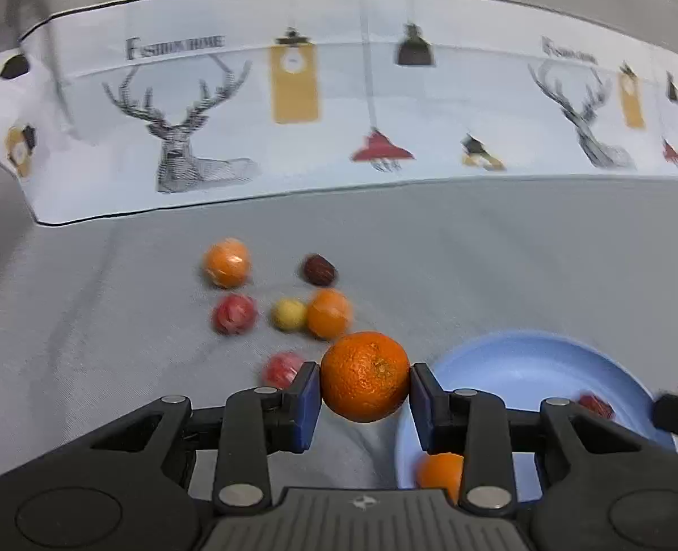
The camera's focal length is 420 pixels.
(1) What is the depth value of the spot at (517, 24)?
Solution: The camera is 54 centimetres from the spot at (517, 24).
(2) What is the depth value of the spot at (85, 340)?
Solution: The camera is 29 centimetres from the spot at (85, 340).
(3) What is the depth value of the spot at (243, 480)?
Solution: The camera is 7 centimetres from the spot at (243, 480).
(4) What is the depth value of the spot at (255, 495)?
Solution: The camera is 6 centimetres from the spot at (255, 495).
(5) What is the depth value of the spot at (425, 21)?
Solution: The camera is 51 centimetres from the spot at (425, 21).
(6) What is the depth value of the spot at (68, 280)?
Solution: The camera is 34 centimetres from the spot at (68, 280).
